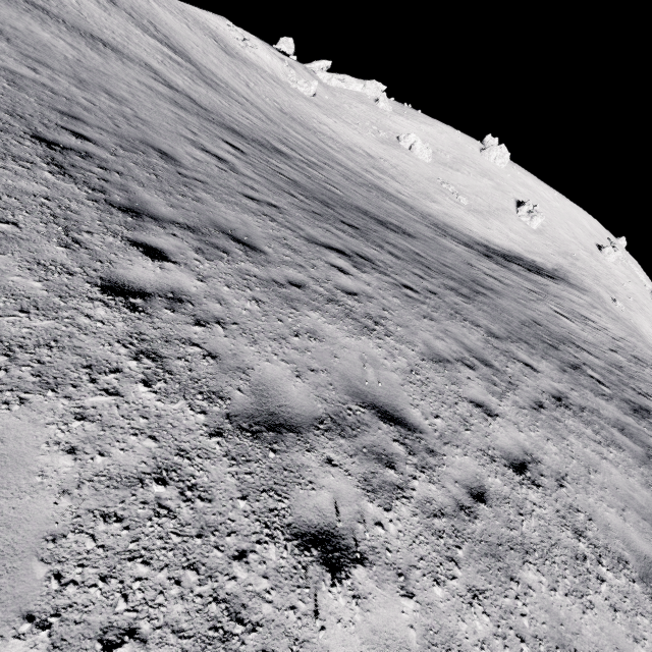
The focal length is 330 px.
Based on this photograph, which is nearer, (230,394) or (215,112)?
(230,394)

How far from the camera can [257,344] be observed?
4035 mm

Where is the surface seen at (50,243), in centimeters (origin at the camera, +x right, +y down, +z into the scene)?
(-309, -92, 365)

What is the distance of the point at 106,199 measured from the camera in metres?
4.96

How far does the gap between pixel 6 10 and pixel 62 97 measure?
24.8 feet

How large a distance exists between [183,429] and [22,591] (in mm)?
1235

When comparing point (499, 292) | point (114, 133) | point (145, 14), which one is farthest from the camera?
point (145, 14)

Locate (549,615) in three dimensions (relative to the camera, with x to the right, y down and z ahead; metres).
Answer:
(2.19, 2.84, 3.20)

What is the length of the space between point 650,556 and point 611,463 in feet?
7.00

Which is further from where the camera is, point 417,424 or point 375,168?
point 375,168

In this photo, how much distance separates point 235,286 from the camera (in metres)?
4.80

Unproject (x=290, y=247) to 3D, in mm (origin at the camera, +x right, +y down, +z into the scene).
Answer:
(-774, -1738, 7176)

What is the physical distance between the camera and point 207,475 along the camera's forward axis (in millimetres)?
2578

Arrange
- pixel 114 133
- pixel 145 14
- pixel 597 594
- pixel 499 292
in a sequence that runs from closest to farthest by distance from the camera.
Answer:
pixel 597 594, pixel 114 133, pixel 499 292, pixel 145 14

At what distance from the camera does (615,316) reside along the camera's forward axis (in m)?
36.8

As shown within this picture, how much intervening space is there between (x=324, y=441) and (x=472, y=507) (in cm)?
196

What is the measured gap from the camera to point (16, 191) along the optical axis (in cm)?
407

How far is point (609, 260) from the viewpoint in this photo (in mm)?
74500

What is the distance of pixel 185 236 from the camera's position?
5.24 metres

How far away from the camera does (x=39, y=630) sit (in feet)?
5.36

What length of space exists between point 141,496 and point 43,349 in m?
1.50

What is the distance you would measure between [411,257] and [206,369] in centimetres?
1057

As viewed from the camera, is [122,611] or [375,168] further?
[375,168]
